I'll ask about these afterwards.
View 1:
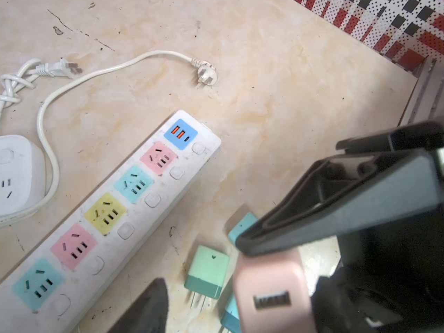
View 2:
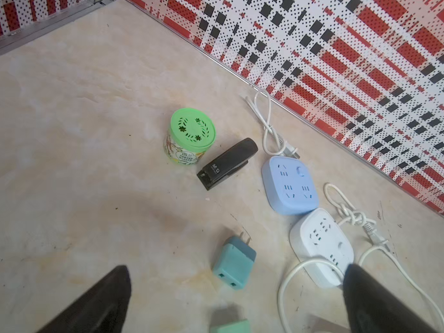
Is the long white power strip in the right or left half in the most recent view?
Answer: right
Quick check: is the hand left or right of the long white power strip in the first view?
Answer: right
